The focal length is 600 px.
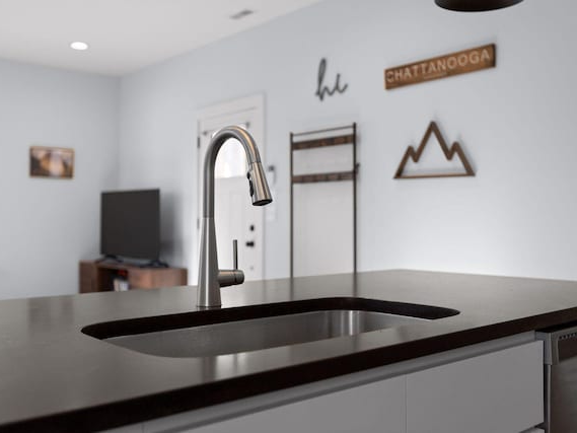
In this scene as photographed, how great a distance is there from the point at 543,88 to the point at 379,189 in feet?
3.68

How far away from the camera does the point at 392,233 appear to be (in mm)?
3630

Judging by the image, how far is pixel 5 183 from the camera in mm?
5750

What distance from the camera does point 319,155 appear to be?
13.5 ft

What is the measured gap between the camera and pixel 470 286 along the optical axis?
2.05 meters

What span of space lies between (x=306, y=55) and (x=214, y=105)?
3.84ft

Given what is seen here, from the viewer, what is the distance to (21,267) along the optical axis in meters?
5.84

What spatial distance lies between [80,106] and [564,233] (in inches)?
196

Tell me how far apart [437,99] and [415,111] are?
159 mm

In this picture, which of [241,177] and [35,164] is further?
[35,164]

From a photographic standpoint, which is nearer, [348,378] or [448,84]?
[348,378]

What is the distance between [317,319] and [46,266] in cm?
497

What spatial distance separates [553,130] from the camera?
2918 millimetres

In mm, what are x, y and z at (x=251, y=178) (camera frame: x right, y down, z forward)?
(-81, -84, 1335)

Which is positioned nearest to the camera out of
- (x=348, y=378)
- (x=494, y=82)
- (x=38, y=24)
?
(x=348, y=378)

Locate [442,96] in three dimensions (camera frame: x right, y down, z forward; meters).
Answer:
(0.86, -0.67, 3.36)

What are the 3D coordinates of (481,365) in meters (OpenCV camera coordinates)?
(0.42, 0.33, 1.31)

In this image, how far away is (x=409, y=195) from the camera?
139 inches

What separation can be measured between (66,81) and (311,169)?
3.30 meters

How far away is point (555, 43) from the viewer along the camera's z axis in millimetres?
2910

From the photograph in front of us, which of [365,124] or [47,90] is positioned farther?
[47,90]

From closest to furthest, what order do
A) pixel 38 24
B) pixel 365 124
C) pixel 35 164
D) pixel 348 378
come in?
pixel 348 378 < pixel 365 124 < pixel 38 24 < pixel 35 164

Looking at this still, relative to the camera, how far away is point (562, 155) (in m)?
2.88
